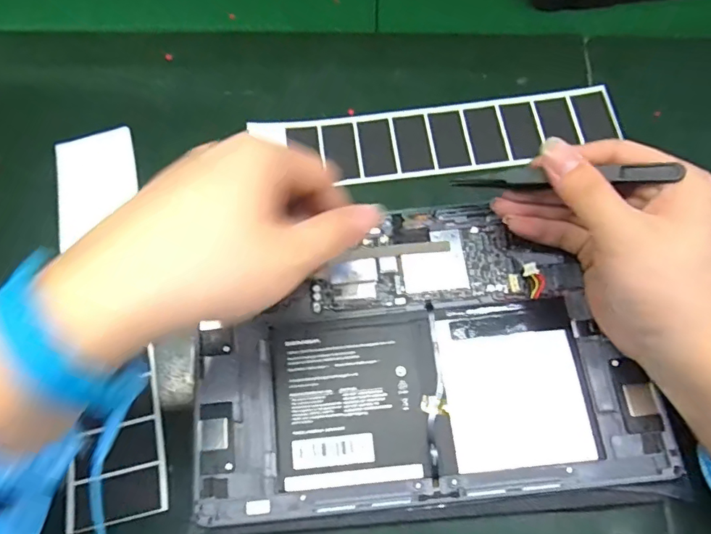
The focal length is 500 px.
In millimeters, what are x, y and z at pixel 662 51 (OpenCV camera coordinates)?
(241, -169, 405)

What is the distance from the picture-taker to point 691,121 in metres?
0.377

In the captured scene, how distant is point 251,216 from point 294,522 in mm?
169

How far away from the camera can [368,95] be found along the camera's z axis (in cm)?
38.8

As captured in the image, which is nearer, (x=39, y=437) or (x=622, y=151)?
(x=39, y=437)

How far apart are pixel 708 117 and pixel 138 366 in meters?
0.439

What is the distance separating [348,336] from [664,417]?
17.6 centimetres

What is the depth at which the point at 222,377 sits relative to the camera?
0.951 ft

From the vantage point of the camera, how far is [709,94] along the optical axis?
0.389m

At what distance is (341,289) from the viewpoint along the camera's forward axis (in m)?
0.309

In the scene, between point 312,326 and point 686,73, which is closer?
point 312,326

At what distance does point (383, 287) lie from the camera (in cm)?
30.7

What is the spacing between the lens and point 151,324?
7.01 inches

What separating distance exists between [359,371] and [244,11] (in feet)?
1.102

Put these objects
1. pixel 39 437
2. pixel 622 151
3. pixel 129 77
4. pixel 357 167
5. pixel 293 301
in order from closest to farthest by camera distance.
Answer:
pixel 39 437 → pixel 622 151 → pixel 293 301 → pixel 357 167 → pixel 129 77

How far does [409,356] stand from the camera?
11.50 inches

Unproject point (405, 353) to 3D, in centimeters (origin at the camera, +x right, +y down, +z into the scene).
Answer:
(2.9, 5.0, 29.3)

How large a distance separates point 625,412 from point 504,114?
0.727 feet

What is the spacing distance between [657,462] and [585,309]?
0.087 m

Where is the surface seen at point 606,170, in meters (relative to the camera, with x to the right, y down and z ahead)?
(0.128, -0.049, 0.261)

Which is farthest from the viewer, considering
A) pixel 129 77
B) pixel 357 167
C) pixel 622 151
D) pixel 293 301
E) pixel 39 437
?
pixel 129 77

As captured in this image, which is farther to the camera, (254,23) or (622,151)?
(254,23)

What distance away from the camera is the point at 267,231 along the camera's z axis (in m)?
0.199
